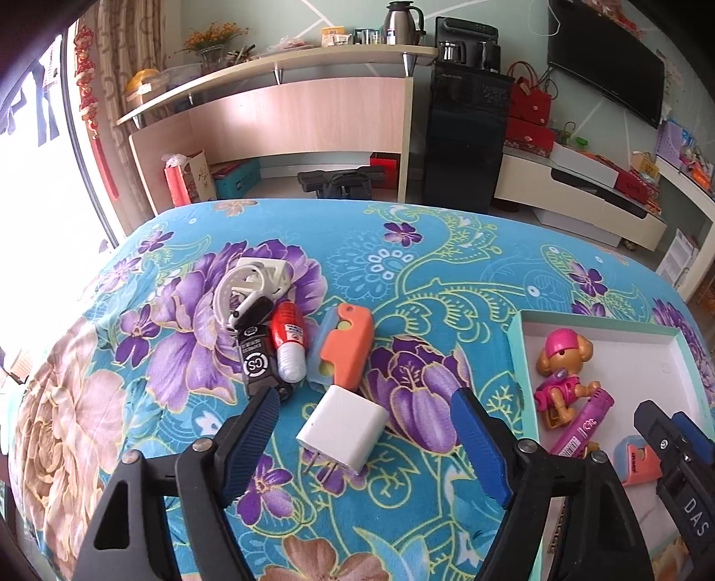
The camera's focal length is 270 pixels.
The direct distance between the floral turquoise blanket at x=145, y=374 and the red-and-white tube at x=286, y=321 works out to 15 centimetres.
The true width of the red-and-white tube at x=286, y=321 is 2 centimetres.
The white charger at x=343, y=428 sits 15 centimetres from the camera.
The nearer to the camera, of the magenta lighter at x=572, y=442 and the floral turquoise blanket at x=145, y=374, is the magenta lighter.
